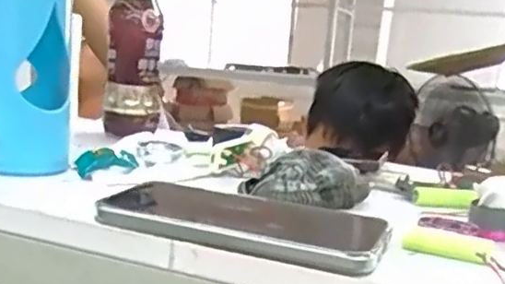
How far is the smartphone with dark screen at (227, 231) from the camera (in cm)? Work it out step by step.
Opposite edges: (100, 198), (384, 254)
Physical size ≈ 17.1 cm
Size in pixels = √((384 − 100)² + (254 − 198)²) = 289 px
Focal length ≈ 630 px
Distance = focal length × physical size ÷ size in pixels = 630 × 17.1 ÷ 289 = 37.3 cm
